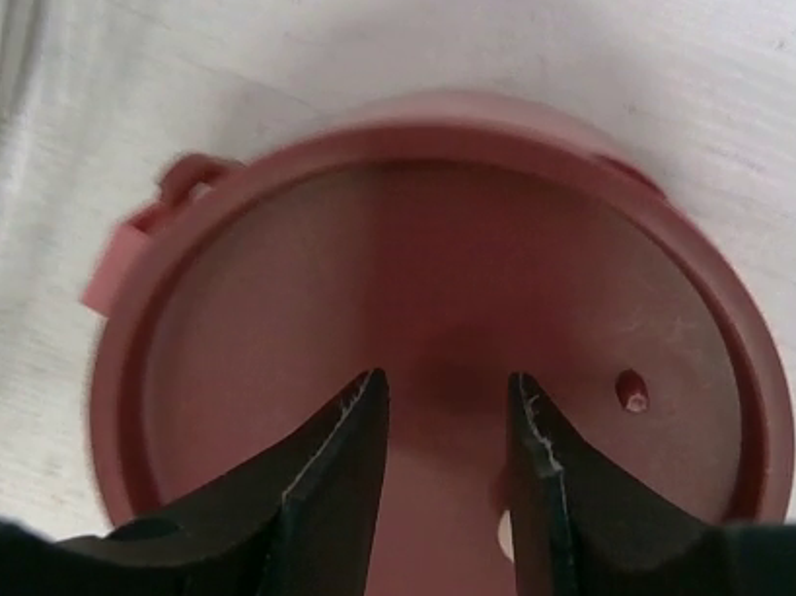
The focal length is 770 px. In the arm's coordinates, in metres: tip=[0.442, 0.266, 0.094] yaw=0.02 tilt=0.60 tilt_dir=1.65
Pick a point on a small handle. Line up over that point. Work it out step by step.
Small handle: at (197, 170)
Spot straight below the gripper: (449, 370)
Offset right in the picture ≈ -0.060 m
Offset up in the picture ≈ 0.038 m
Picture right, in the arm's axes = (cos(yaw), sin(yaw)) = (cos(0.02), sin(0.02)) = (1.000, 0.020)
Picture up, in the arm's axes = (-sin(yaw), cos(yaw)) = (-0.020, 1.000)
Move = offset right × picture right + offset up × picture up = -0.060 × (1.000, 0.020) + 0.038 × (-0.020, 1.000) = (-0.061, 0.037) m
Goal = tip + move = (0.442, 0.266) + (-0.061, 0.037) = (0.381, 0.303) m
Length of the move = √((-0.061)² + 0.037²) = 0.071 m
Lined up before the move (within 0.02 m)? 0.071 ≥ 0.02, so no
